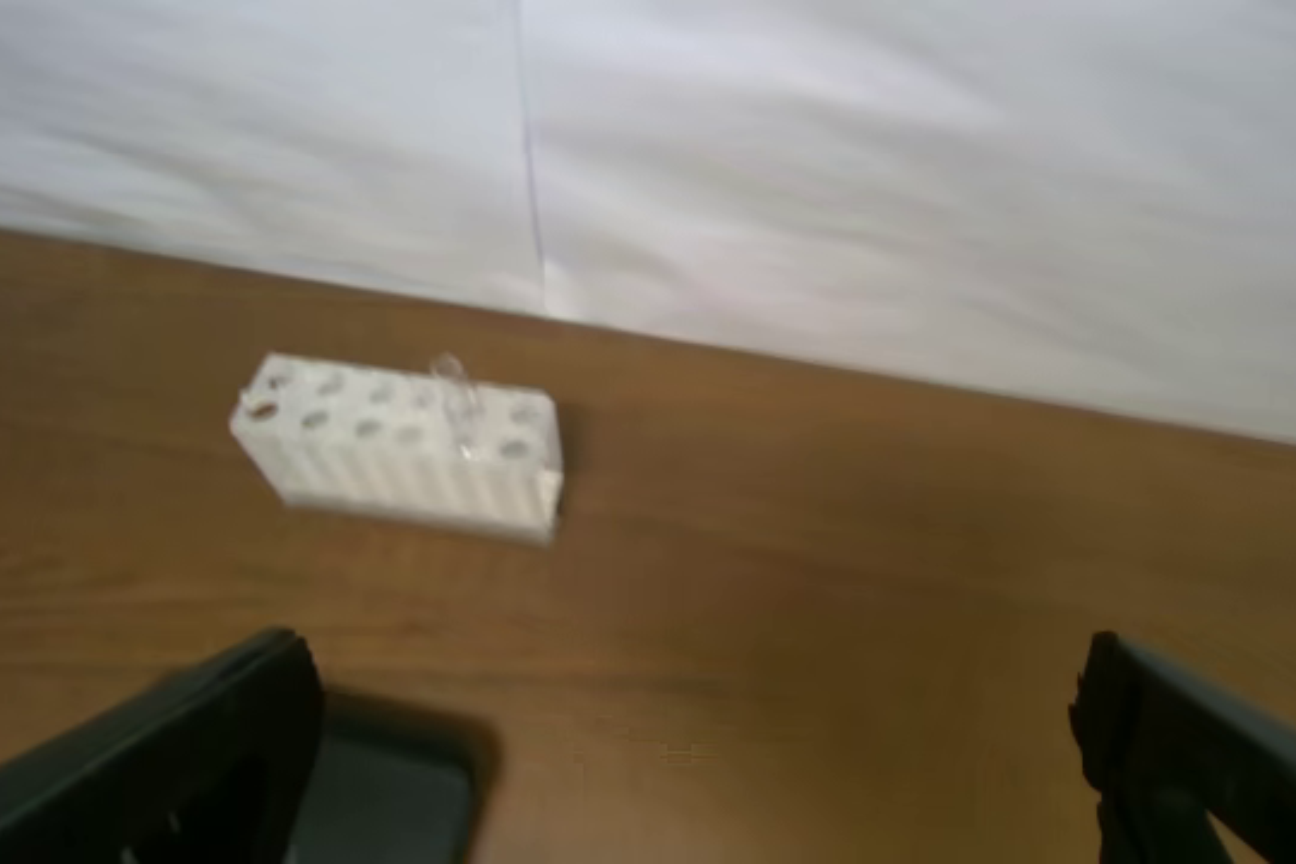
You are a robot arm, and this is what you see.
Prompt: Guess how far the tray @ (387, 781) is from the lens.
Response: Maybe 42.0 cm.

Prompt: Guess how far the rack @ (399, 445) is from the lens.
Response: Maybe 45.2 cm.

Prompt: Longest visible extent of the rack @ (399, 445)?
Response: It's 19.3 cm long.

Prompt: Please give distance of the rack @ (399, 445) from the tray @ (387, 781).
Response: Close to 18.4 cm.

